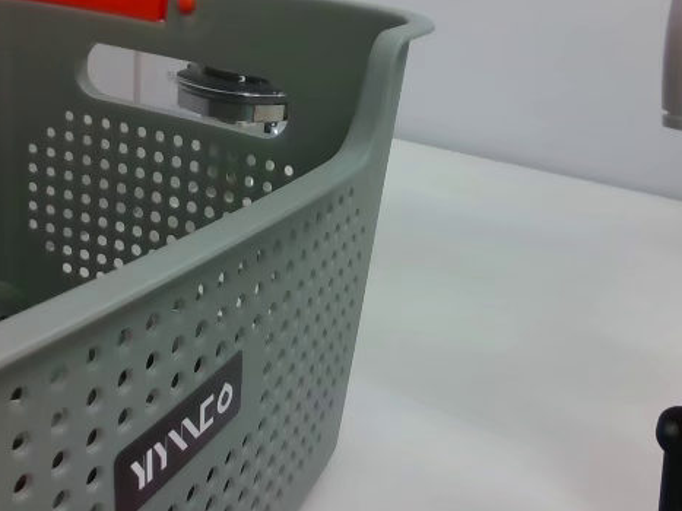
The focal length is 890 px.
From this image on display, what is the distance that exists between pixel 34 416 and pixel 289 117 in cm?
23.4

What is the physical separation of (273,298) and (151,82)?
1.335 feet

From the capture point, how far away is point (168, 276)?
0.616 ft

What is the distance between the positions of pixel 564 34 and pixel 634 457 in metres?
0.523

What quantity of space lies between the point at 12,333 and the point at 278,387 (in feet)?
0.449

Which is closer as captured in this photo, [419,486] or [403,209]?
[419,486]

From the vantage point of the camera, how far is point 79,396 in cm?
18.3

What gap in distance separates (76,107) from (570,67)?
0.559 metres

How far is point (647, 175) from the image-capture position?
86.2 centimetres

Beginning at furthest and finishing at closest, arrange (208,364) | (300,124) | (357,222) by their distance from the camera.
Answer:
1. (300,124)
2. (357,222)
3. (208,364)

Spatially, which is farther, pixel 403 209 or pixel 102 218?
pixel 403 209

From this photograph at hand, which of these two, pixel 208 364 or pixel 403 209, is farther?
pixel 403 209

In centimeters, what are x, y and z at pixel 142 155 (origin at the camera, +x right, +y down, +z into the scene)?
(-9.6, -4.8, 42.7)

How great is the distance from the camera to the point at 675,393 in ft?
1.618

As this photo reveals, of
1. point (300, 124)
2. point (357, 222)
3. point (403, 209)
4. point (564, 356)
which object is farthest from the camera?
point (403, 209)

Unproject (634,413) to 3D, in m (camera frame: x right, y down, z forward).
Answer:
(0.151, 0.082, 0.467)

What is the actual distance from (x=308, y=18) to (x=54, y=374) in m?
0.233

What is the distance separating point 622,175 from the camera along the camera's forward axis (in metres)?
0.871

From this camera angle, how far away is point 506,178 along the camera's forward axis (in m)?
0.839

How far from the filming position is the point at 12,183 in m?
0.444

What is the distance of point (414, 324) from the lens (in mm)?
531

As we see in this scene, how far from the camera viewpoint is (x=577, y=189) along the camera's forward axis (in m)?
0.835

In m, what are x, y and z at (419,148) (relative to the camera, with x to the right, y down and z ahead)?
(0.079, -0.108, 0.903)
